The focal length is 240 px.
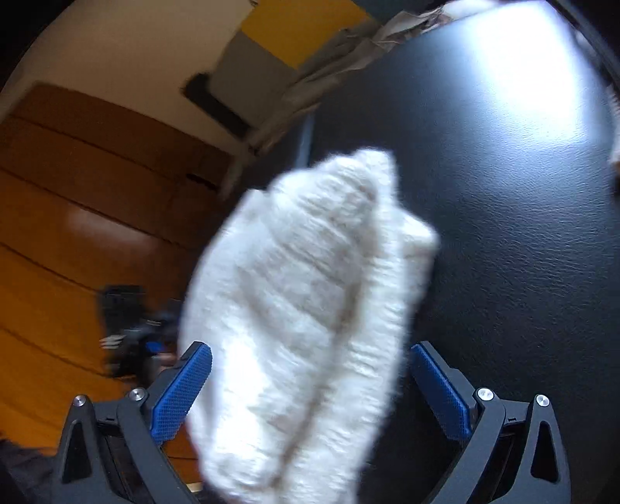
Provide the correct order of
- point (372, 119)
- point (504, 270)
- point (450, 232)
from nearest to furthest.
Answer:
point (504, 270) → point (450, 232) → point (372, 119)

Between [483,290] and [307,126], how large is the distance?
39.7cm

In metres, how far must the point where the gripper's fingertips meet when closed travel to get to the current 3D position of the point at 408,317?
0.06

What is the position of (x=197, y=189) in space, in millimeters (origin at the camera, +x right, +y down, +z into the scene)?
(-668, -483, 1261)

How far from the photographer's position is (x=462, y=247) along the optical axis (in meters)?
0.12

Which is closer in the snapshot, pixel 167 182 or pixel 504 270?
pixel 504 270

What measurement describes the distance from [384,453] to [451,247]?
0.14 meters

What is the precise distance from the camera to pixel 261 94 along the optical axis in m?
0.81

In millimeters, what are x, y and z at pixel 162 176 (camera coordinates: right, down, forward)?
(-863, -555, 1138)

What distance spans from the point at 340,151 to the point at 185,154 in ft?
4.57

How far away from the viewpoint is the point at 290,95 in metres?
0.68

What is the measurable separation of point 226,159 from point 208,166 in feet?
0.46

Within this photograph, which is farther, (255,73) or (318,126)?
(255,73)

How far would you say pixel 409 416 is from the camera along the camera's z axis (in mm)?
111

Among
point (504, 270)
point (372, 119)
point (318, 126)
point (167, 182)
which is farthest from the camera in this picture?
point (167, 182)

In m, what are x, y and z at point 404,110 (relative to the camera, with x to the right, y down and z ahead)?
(0.099, -0.166, 0.192)

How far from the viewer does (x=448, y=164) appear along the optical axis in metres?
0.14

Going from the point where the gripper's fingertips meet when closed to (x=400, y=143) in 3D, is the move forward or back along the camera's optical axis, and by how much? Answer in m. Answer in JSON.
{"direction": "forward", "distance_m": 0.056}

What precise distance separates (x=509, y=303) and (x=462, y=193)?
7.8 centimetres

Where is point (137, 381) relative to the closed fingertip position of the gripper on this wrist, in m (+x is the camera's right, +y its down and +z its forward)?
(-0.234, 0.115, 0.107)

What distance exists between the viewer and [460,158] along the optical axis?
13.4 cm

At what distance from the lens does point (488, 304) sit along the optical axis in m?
0.10

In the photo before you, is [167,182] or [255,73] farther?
[167,182]

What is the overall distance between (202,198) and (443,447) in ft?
4.85

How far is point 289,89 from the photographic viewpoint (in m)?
0.75

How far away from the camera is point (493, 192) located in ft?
0.36

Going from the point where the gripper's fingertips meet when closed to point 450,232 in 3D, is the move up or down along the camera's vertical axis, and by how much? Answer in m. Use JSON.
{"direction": "up", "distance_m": 0.060}
